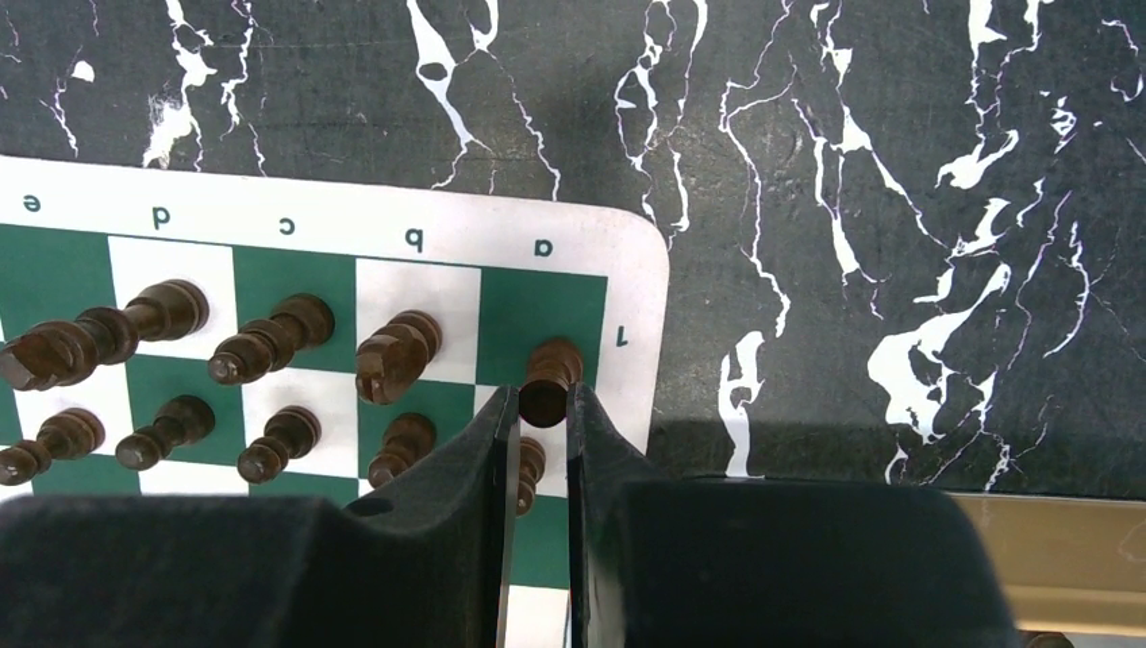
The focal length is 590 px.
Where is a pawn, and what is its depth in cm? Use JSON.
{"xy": [292, 432], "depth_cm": 17.8}
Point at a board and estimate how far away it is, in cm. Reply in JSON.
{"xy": [527, 270], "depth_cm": 17.2}
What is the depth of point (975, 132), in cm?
15.9
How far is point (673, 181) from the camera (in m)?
0.17
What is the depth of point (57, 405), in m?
0.19
